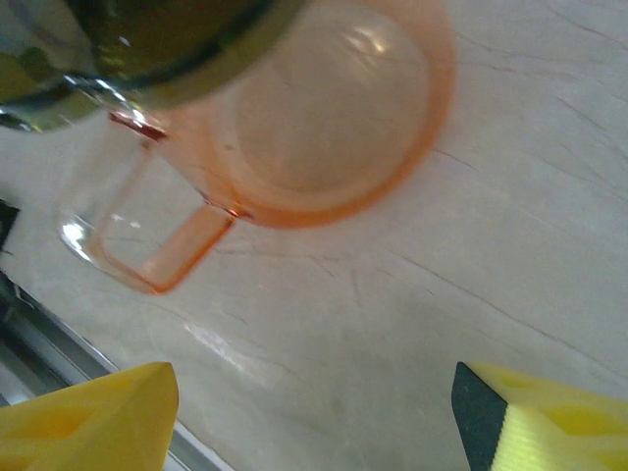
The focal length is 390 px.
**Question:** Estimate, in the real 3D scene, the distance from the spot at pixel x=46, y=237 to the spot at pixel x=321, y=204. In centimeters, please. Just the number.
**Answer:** 13.5

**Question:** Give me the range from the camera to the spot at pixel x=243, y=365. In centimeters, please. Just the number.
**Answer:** 14.1

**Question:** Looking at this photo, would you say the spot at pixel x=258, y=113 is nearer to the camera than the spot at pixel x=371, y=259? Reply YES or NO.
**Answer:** NO

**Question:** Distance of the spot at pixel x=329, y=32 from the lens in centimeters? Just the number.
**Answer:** 15.3

